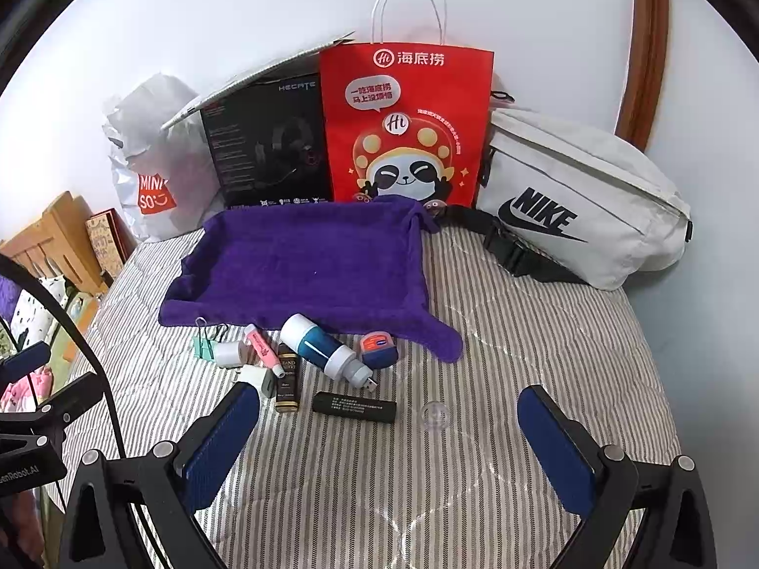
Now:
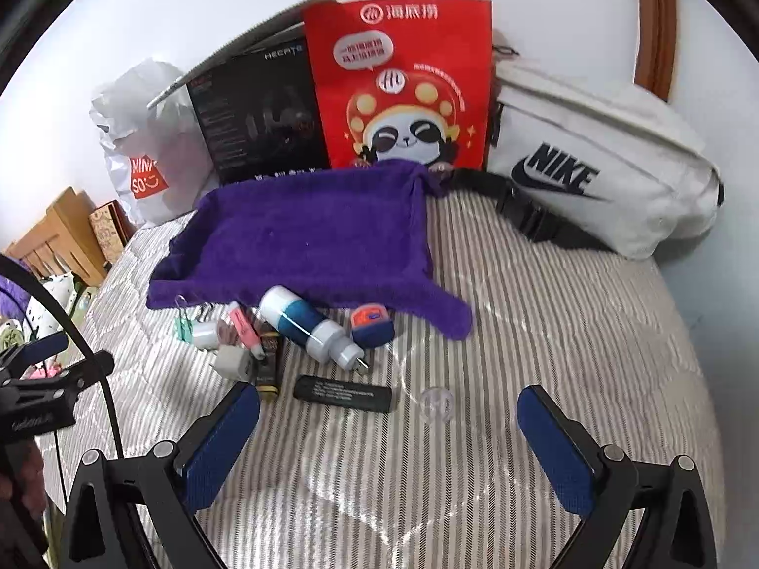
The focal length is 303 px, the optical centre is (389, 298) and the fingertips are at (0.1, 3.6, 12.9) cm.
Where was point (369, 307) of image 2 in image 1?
[376, 334]
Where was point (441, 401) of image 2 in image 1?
[437, 413]
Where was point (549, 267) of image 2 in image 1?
[528, 299]
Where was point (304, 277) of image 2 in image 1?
[314, 304]
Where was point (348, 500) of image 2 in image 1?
[363, 496]
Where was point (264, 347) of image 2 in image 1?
[284, 366]
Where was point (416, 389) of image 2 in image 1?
[417, 403]
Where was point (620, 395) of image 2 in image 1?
[587, 408]
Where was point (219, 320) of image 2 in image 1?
[238, 341]
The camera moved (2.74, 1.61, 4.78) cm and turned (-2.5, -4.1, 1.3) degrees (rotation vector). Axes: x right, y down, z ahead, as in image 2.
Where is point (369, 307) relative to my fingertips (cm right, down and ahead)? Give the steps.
Same point in image 1: (376, 334)
Lens distortion: small
With the camera's turn undone = (376, 334) rotated by (2.5, 4.1, -1.3) degrees = (398, 321)
Parallax in x = 398 - 369 = 29 px
Pixels from centre = 398 - 389 = 9 px
Depth = (focal length * move right - pixels from centre * move ahead) / parallax = (303 * 2.74 - 9 * 4.78) / 29 = (830.22 - 43.02) / 29 = 787.2 / 29 = 27.1 cm
Right of the camera = (x - centre x) * depth / focal length = (369 - 389) * 27.1 / 303 = -1.8 cm
Down from the camera = (y - centre y) * depth / focal length = (307 - 298) * 27.1 / 303 = 0.8 cm
Offset = (right, down, depth) - fingertips = (-1.8, 0.8, 27.1) - (0.1, 3.6, 12.9) = (-1.9, -2.8, 14.2) cm
Between the fingers? no
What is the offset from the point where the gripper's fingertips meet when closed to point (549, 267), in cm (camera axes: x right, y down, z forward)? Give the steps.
Same point in image 1: (528, 299)
Lens distortion: too large to triangulate
Depth ~ 30.6 cm
Right of the camera ~ 18.0 cm
Down from the camera ~ -3.5 cm
Offset = (right, down, depth) - fingertips = (18.0, -3.5, 30.6) - (0.1, 3.6, 12.9) = (17.9, -7.1, 17.7) cm
Between the fingers? no
